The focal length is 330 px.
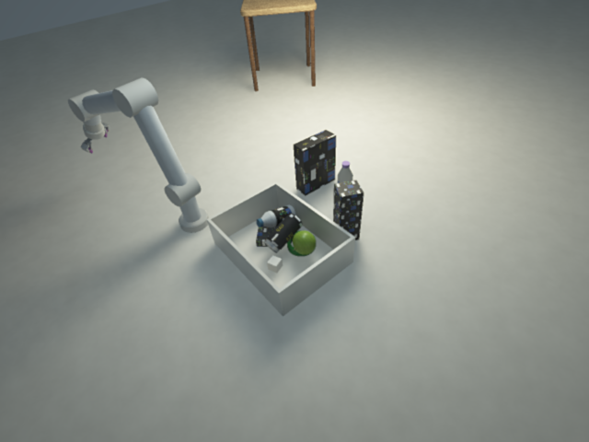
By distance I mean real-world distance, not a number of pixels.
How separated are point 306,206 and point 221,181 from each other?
0.510 m

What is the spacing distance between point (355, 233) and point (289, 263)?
0.827 ft

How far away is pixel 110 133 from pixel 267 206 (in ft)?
3.972

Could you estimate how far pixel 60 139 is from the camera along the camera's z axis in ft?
6.150

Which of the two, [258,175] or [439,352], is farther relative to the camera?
[258,175]

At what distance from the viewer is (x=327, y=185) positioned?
1412mm

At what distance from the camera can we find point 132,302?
1.043m

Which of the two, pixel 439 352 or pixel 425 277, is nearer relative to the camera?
pixel 439 352

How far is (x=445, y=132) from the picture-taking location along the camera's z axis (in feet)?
5.466

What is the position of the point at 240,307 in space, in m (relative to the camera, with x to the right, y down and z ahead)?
(-0.163, 0.261, 1.006)

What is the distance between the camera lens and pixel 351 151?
159.3cm

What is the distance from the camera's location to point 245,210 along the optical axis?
3.969 ft

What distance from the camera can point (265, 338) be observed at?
927 millimetres

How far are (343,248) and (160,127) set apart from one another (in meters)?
0.682

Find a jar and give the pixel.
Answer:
(283,232)

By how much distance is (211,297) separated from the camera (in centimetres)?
103.7

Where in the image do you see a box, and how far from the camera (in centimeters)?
[348, 206], 105.4 centimeters

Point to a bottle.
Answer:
[274, 216]

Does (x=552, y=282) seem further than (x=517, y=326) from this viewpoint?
Yes

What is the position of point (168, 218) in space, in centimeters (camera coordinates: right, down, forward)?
(-50.1, -0.9, 132.2)
